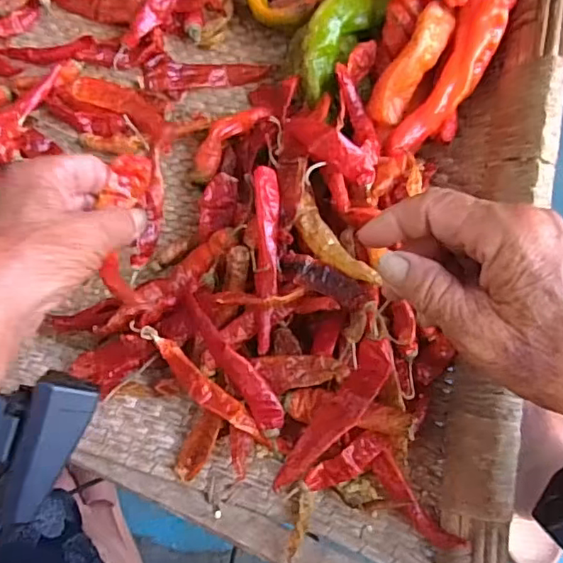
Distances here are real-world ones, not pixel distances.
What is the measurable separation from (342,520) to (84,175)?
9.64 inches

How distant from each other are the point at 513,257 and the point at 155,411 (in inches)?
9.39

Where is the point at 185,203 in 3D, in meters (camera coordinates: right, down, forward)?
(-0.069, -0.056, 0.419)

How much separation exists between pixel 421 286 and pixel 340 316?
101mm

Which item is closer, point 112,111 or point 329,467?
point 329,467

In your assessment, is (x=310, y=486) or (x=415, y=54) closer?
(x=310, y=486)

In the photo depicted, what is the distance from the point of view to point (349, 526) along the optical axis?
31.9 centimetres

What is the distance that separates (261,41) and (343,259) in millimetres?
235

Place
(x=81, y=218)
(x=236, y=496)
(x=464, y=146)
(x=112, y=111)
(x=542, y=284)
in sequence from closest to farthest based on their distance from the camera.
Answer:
(x=542, y=284) < (x=81, y=218) < (x=236, y=496) < (x=464, y=146) < (x=112, y=111)

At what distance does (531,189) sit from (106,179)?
0.247m

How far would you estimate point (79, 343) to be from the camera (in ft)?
1.228

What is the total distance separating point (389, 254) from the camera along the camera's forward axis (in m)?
0.246

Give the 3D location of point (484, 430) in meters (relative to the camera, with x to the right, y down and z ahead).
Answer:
(0.113, 0.083, 0.302)

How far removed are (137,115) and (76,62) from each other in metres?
0.075

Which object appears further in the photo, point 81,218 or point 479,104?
point 479,104

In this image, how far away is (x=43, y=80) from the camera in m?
0.432

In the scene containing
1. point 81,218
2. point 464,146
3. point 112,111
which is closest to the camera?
point 81,218

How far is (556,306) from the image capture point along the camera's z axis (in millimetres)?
204

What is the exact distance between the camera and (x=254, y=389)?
0.321 metres

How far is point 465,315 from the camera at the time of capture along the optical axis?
222 mm

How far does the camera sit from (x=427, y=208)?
0.773ft

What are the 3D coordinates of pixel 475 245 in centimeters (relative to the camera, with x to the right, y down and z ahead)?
(7.8, -1.4, 22.2)

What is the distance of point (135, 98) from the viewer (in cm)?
42.7
